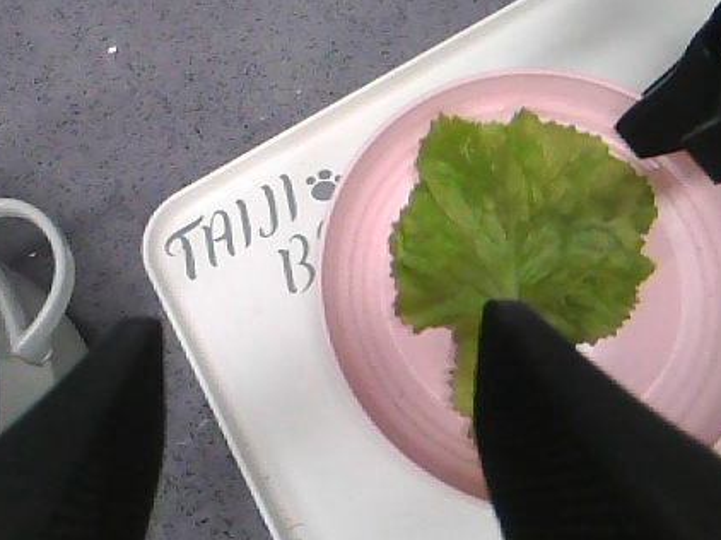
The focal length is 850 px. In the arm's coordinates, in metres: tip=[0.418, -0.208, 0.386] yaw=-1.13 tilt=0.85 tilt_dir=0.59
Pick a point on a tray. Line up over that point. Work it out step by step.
Tray: at (363, 525)
Spot straight below the gripper: (404, 507)
Error right in the picture ≈ -0.020 m
Error up in the picture ≈ -0.007 m
Picture right, in the arm's axes = (cos(yaw), sin(yaw)) = (cos(-1.13), sin(-1.13)) = (0.427, -0.904)
Picture up, in the arm's axes = (-sin(yaw), cos(yaw)) = (0.904, 0.427)
Move = error right × picture right + error up × picture up = -0.020 × (0.427, -0.904) + (-0.007) × (0.904, 0.427) = (-0.015, 0.015) m
New position = tip + move = (0.418, -0.208) + (-0.015, 0.015) = (0.403, -0.193) m
Distance to move = √((-0.015)² + 0.015²) = 0.021 m
Already lined up (within 0.02 m)? 0.021 ≥ 0.02, so no
